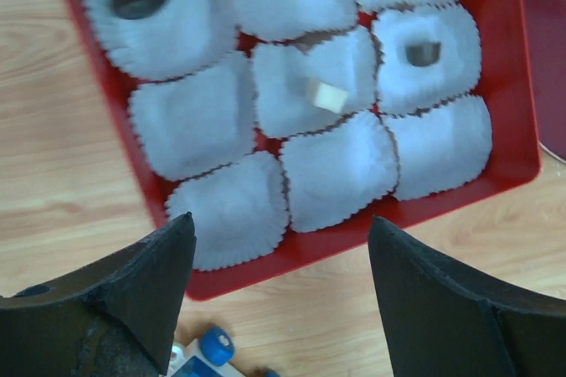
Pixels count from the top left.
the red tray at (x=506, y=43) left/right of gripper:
Right.
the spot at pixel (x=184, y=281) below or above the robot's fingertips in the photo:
Below.
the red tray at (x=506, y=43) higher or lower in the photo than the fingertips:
Higher.
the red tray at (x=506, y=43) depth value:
23.6 centimetres.
